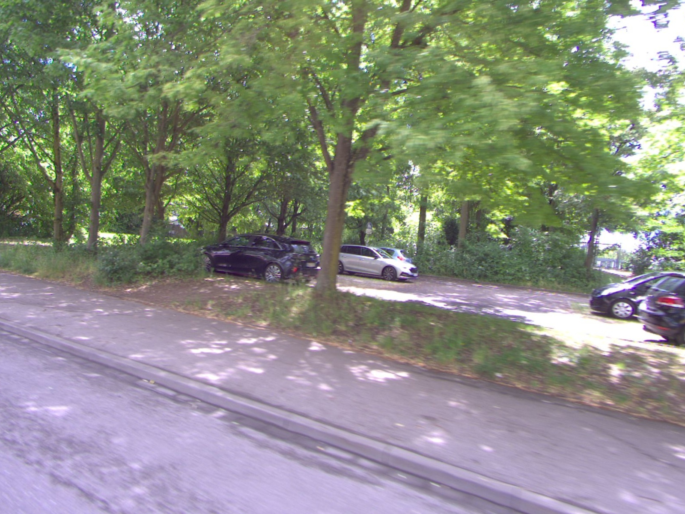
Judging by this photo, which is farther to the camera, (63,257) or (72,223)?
(72,223)

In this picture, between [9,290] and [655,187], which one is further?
[9,290]

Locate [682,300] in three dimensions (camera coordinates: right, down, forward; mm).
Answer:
(6385, 787, 8295)

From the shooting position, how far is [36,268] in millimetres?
11388

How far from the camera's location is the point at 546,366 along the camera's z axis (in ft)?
20.9

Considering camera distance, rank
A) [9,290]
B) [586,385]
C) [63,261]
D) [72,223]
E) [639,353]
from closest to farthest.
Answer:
[586,385], [639,353], [9,290], [63,261], [72,223]

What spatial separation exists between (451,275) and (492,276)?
2.30 m

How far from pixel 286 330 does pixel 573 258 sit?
23445 mm

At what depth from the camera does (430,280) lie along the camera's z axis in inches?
887

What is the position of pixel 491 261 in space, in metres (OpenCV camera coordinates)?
(8.93, 0.30, 25.89)

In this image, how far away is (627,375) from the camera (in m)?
6.22

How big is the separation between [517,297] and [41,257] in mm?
16608

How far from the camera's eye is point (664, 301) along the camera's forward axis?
8501mm

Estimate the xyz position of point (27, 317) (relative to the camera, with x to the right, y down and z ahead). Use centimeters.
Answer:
(-516, 95, 664)

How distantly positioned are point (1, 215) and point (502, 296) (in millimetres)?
26895

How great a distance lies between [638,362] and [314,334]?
16.6 ft

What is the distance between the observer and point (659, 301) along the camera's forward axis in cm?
864

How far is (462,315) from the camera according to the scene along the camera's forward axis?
8861 millimetres

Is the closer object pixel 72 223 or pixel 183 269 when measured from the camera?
pixel 183 269

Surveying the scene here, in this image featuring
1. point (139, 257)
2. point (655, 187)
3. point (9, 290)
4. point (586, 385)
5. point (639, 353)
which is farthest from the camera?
point (139, 257)

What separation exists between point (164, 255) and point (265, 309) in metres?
4.48

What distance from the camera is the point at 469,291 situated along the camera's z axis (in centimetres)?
1730

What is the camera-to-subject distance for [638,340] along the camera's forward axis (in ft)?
30.4
